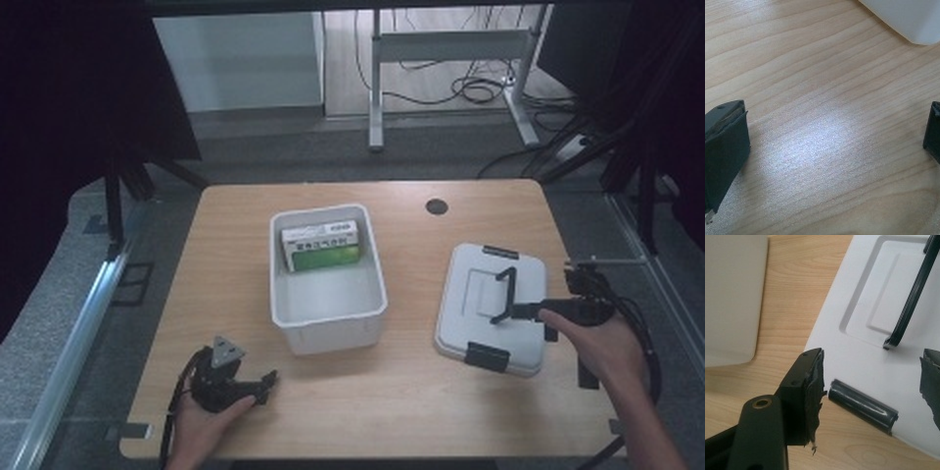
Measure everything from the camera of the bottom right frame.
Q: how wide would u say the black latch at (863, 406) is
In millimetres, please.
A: Approximately 20 millimetres
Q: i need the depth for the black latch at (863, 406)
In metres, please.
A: Approximately 0.187 metres
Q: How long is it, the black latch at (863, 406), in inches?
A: Approximately 2.7 inches
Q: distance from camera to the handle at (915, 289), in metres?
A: Approximately 0.151 metres
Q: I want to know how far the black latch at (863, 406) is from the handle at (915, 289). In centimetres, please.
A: Approximately 10.5 centimetres
